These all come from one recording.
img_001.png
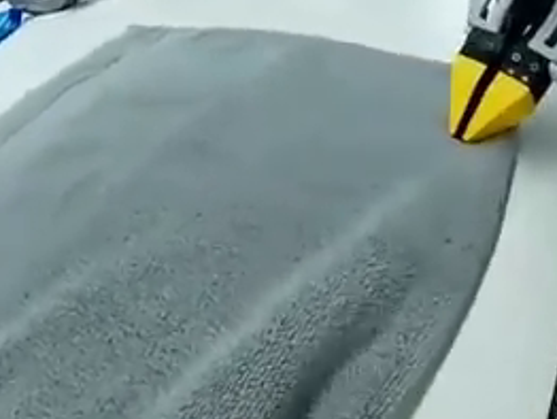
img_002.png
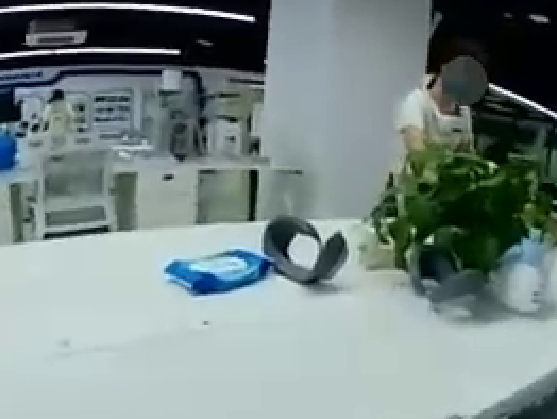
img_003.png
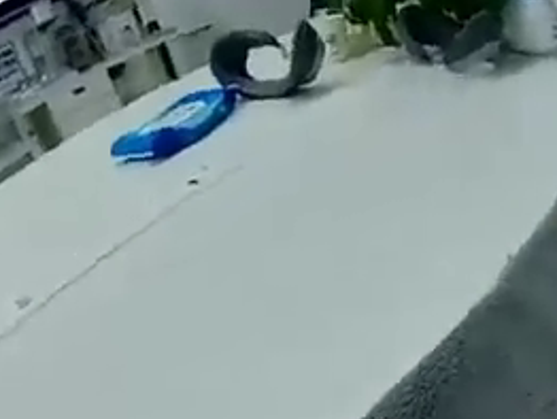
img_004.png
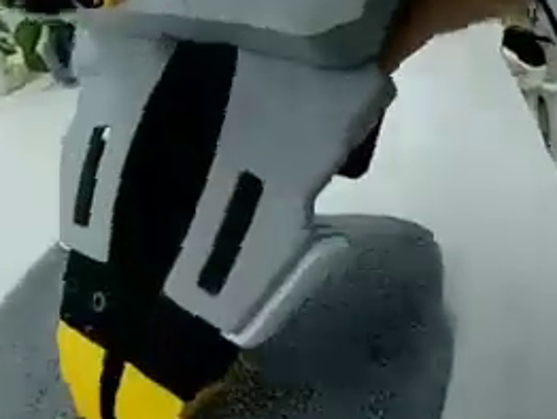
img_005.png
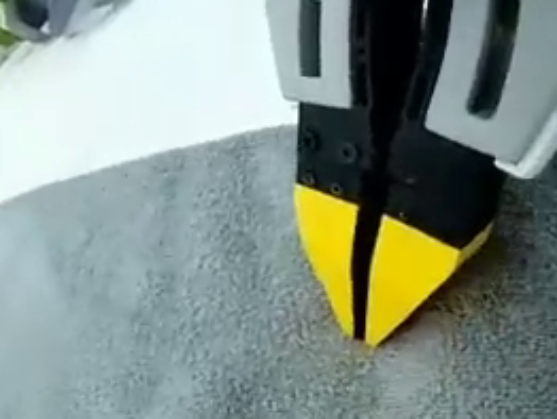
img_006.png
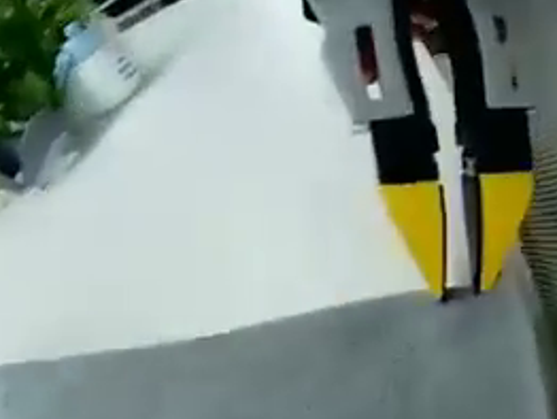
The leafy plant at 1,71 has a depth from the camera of 54.9 cm.
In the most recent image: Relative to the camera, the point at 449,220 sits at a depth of 21.7 cm.
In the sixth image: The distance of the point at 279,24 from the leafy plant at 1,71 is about 40.7 cm.
